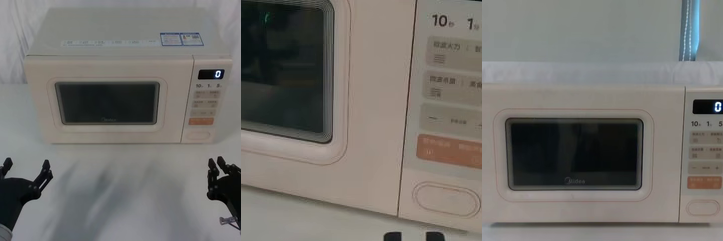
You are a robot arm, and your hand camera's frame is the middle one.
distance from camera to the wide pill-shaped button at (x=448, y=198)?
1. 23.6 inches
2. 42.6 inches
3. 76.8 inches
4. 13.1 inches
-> 4. 13.1 inches
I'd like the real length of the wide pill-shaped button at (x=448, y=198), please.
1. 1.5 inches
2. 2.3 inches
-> 2. 2.3 inches
